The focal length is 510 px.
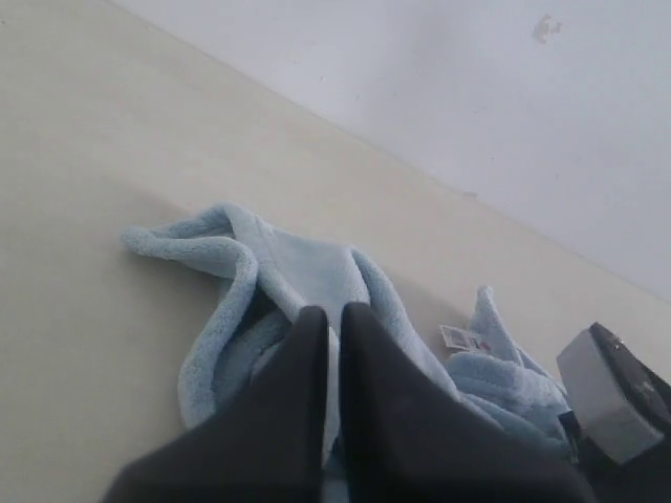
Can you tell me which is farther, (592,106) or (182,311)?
(592,106)

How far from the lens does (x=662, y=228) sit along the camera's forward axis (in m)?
0.785

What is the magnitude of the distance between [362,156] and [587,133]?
305 millimetres

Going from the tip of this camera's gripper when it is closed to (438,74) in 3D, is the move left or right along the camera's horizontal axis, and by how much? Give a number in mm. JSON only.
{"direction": "right", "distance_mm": 130}

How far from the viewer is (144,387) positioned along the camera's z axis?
0.925 feet

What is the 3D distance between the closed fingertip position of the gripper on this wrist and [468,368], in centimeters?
27.0

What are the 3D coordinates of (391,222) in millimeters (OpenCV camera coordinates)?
(65, -6, 575)

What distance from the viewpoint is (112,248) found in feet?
1.116

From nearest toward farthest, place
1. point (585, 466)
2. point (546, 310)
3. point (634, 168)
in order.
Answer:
point (585, 466)
point (546, 310)
point (634, 168)

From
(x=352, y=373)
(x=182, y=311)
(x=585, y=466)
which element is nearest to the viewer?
(x=352, y=373)

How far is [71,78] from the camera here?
0.458m

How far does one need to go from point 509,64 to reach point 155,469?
26.50 inches

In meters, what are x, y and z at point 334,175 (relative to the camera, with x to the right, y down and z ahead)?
(0.002, -0.060, 0.589)

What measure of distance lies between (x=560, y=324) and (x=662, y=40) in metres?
0.359

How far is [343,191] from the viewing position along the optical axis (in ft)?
1.877

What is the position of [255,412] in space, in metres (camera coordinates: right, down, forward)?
(-0.011, 0.025, 0.071)

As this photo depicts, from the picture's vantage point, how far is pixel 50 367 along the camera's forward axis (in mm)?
264

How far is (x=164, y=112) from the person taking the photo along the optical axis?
1.628 ft

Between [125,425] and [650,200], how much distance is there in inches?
30.04

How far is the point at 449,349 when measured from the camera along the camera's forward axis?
0.447m

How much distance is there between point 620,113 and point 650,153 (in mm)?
82

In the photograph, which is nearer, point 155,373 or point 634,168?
point 155,373

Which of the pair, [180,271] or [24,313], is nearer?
[24,313]

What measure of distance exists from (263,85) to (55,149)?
33.3cm

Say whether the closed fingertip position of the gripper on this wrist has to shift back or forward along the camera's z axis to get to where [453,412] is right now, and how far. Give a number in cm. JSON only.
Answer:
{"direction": "back", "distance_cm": 4.8}

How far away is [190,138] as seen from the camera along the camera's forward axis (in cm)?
48.5

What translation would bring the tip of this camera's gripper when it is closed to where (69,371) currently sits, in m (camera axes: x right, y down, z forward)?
(-0.137, 0.042, 0.147)
